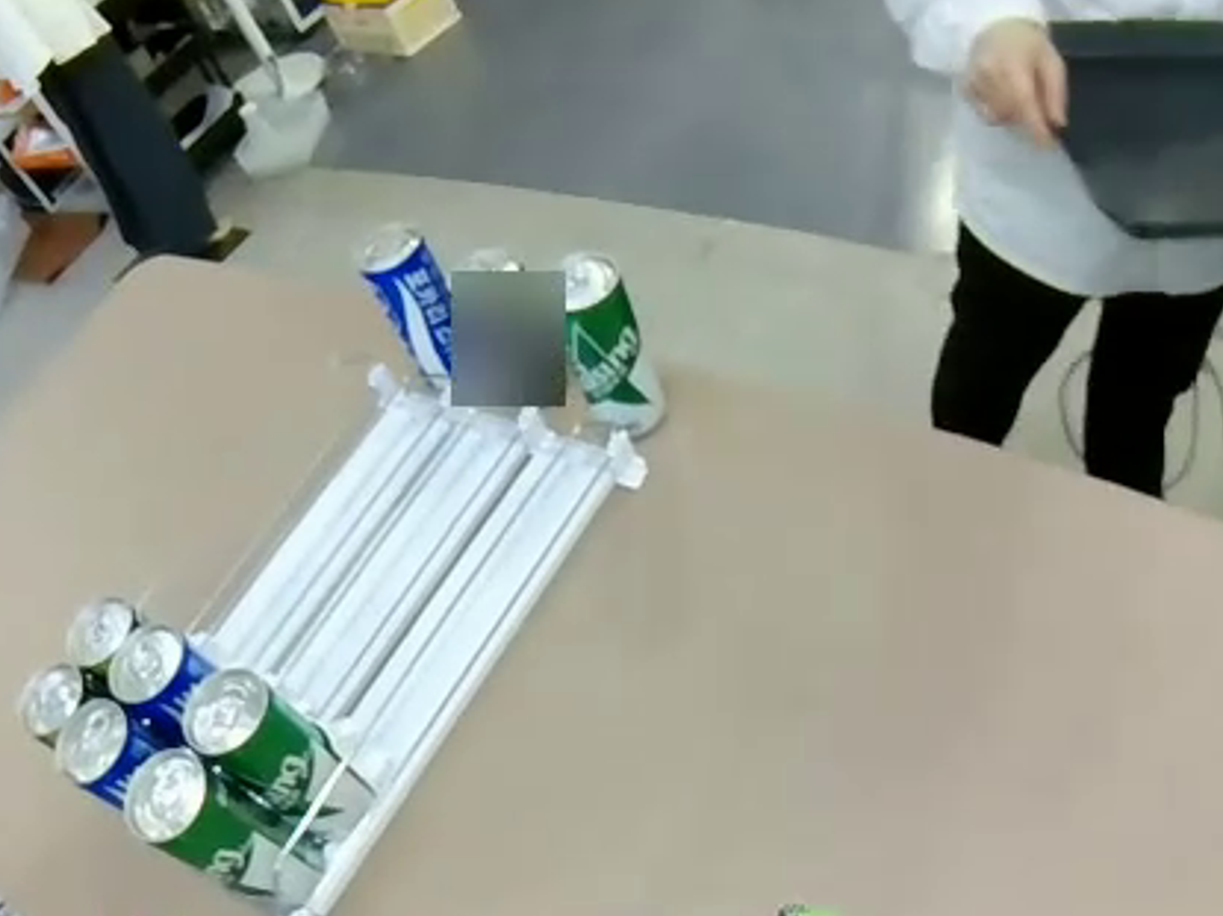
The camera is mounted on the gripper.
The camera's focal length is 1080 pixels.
<question>Can you estimate how wide the green can near [611, 360] actually is?</question>
<answer>about 4.7 centimeters</answer>
